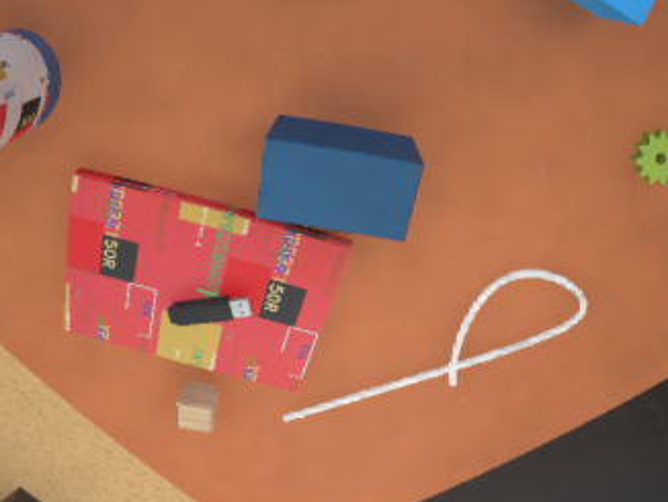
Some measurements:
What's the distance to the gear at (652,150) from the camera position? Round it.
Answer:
28 centimeters
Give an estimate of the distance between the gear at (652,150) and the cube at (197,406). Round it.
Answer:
34 centimeters
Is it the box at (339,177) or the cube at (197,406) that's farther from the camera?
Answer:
the cube
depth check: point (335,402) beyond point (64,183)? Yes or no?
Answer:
yes
